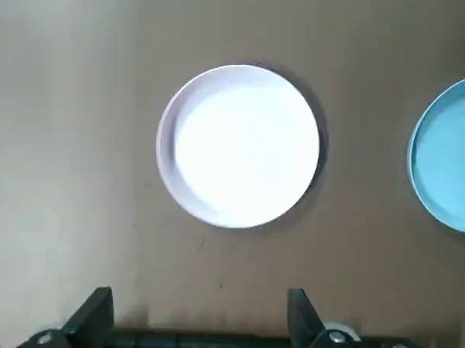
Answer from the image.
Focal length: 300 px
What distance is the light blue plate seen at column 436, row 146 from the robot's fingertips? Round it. 35cm
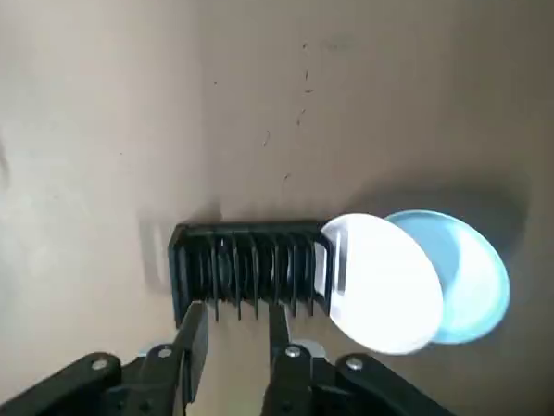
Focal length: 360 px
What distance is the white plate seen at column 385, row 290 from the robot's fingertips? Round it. 38cm
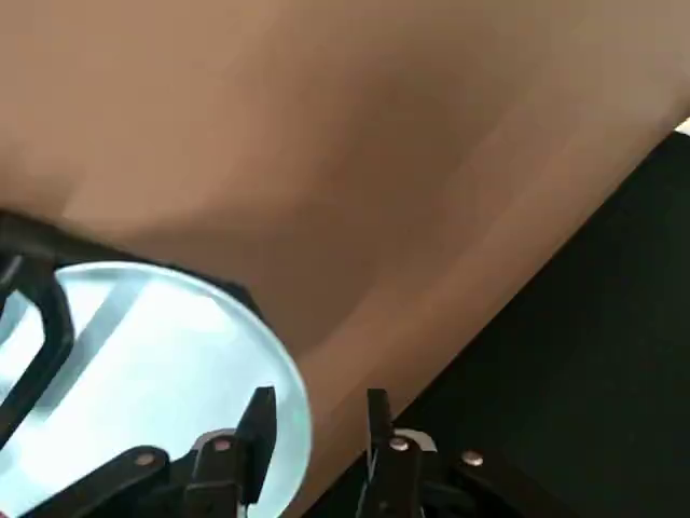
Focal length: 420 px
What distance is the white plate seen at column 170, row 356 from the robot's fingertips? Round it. 11cm
